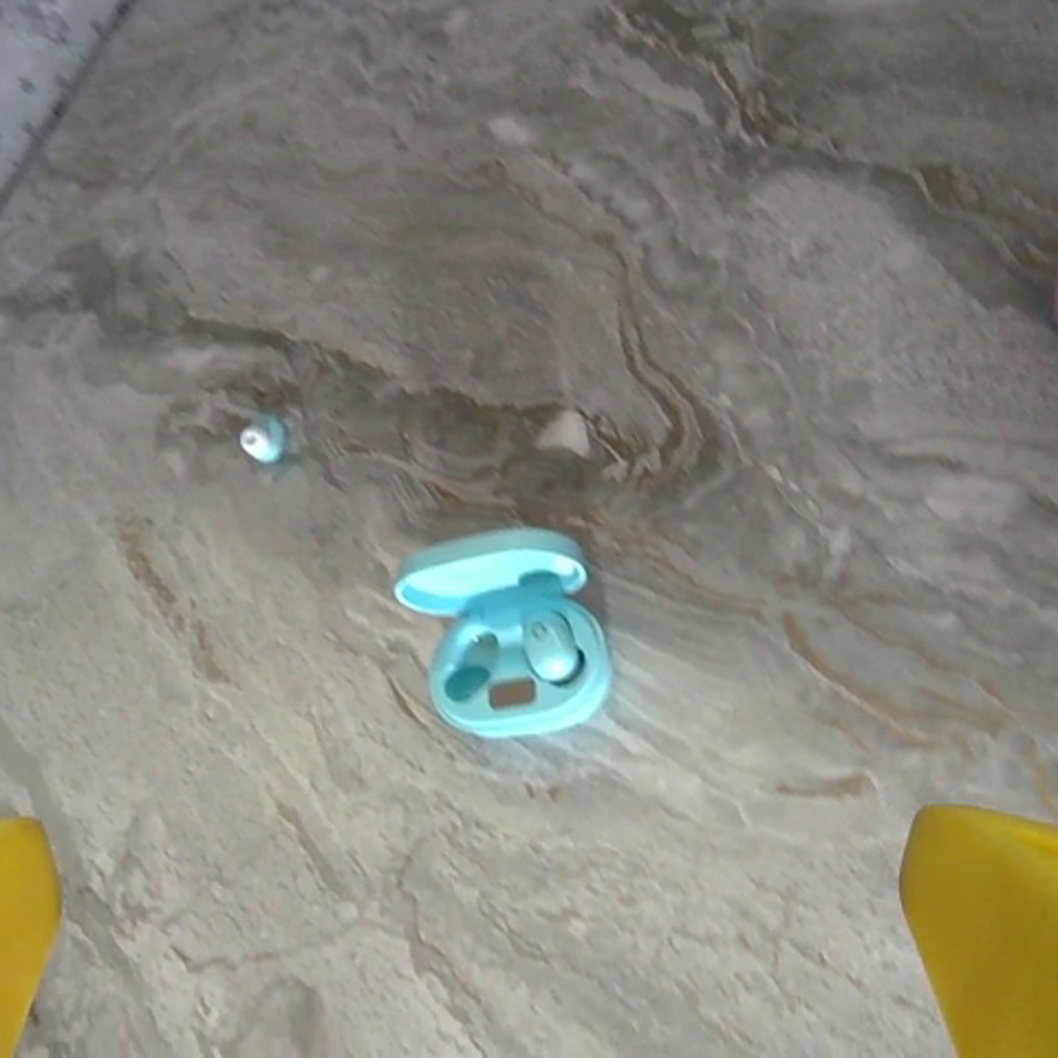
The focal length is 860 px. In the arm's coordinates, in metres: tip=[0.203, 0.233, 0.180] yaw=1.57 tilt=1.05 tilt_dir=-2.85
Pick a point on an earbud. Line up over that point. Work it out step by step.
Earbud: pixel (549, 644)
Where the gripper would land: (777, 954)
Gap right in the picture ≈ -0.045 m
Gap up in the picture ≈ 0.085 m
Picture right, in the arm's axes = (cos(yaw), sin(yaw)) = (cos(1.57), sin(1.57)) = (0.001, 1.000)
Picture up, in the arm's axes = (-sin(yaw), cos(yaw)) = (-1.000, 0.001)
Move = gap right · picture right + gap up · picture up = -0.045 · (0.001, 1.000) + 0.085 · (-1.000, 0.001) = (-0.085, -0.045) m
New position = tip + move = (0.203, 0.233) + (-0.085, -0.045) = (0.118, 0.188) m
Distance to move = √((-0.085)² + (-0.045)²) = 0.096 m
Lined up to begin with (within 0.02 m)? 0.096 ≥ 0.02, so no
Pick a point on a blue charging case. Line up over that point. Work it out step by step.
Blue charging case: pixel (492, 583)
Where the gripper would land: (777, 954)
Gap right in the picture ≈ -0.060 m
Gap up in the picture ≈ 0.107 m
Picture right, in the arm's axes = (cos(yaw), sin(yaw)) = (cos(1.57), sin(1.57)) = (0.001, 1.000)
Picture up, in the arm's axes = (-sin(yaw), cos(yaw)) = (-1.000, 0.001)
Move = gap right · picture right + gap up · picture up = -0.060 · (0.001, 1.000) + 0.107 · (-1.000, 0.001) = (-0.107, -0.060) m
New position = tip + move = (0.203, 0.233) + (-0.107, -0.060) = (0.096, 0.173) m
Distance to move = √((-0.107)² + (-0.060)²) = 0.123 m
Lined up to begin with (within 0.02 m)? 0.123 ≥ 0.02, so no
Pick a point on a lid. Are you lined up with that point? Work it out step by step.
Lid: pixel (448, 574)
Where the gripper would land: (777, 954)
Gap right in the picture ≈ -0.066 m
Gap up in the picture ≈ 0.103 m
Picture right, in the arm's axes = (cos(yaw), sin(yaw)) = (cos(1.57), sin(1.57)) = (0.001, 1.000)
Picture up, in the arm's axes = (-sin(yaw), cos(yaw)) = (-1.000, 0.001)
Move = gap right · picture right + gap up · picture up = -0.066 · (0.001, 1.000) + 0.103 · (-1.000, 0.001) = (-0.103, -0.066) m
New position = tip + move = (0.203, 0.233) + (-0.103, -0.066) = (0.100, 0.167) m
Distance to move = √((-0.103)² + (-0.066)²) = 0.122 m
Lined up (within 0.02 m)? 0.122 ≥ 0.02, so no
